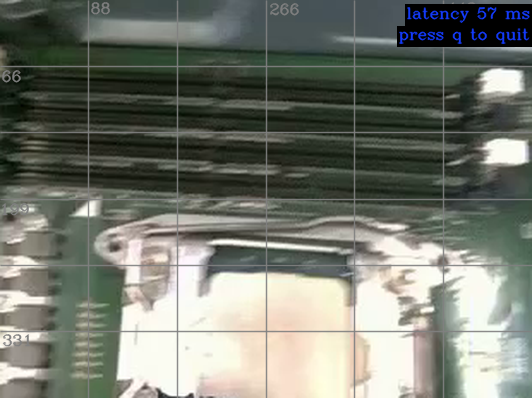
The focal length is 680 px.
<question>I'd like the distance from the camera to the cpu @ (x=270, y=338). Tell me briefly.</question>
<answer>190 millimeters or so.</answer>
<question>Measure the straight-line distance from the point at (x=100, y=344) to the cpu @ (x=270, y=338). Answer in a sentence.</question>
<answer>The distance is about 48 millimeters.</answer>
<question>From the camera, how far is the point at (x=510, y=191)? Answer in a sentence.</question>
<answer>I'd say 199 millimeters.</answer>
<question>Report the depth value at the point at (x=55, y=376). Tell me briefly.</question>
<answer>Approximately 189 millimeters.</answer>
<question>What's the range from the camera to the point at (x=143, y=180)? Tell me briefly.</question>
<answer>About 203 millimeters from the camera.</answer>
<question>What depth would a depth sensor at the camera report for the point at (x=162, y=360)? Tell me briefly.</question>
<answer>Looks like 188 millimeters.</answer>
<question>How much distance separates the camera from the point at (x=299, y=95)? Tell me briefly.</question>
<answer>Roughly 212 millimeters from the viewpoint.</answer>
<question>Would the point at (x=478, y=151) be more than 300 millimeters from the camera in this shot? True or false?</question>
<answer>False.</answer>
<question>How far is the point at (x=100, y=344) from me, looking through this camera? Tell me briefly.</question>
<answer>About 192 millimeters.</answer>
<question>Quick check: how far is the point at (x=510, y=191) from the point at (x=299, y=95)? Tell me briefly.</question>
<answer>Approximately 65 millimeters.</answer>
